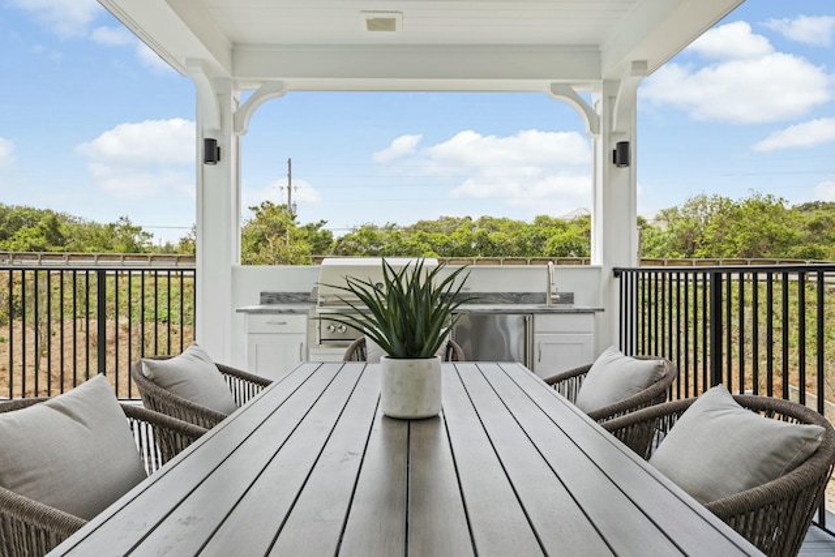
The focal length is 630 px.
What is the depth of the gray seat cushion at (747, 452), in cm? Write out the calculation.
Endpoints: (648, 460), (825, 429)
Physical span ≈ 37.8 cm
Apparent span = sqrt((825 - 648)^2 + (460 - 429)^2) = 180 px
Distance = focal length * physical span / apparent span = 630 * 37.8 / 180 = 132.3 cm
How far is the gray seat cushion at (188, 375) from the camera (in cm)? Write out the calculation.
Endpoints: (140, 359), (237, 407)
Physical span ≈ 36.9 cm
Apparent span = sqrt((237 - 140)^2 + (407 - 359)^2) = 108 px
Distance = focal length * physical span / apparent span = 630 * 36.9 / 108 = 215.2 cm
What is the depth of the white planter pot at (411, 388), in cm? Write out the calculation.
Endpoints: (411, 359), (411, 420)
Physical span ≈ 15.7 cm
Apparent span = 420 - 359 = 61 px
Distance = focal length * physical span / apparent span = 630 * 15.7 / 61 = 162.1 cm
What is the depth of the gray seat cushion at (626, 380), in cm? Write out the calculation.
Endpoints: (575, 403), (664, 360)
Physical span ≈ 34.0 cm
Apparent span = sqrt((664 - 575)^2 + (403 - 360)^2) = 99 px
Distance = focal length * physical span / apparent span = 630 * 34.0 / 99 = 216.4 cm
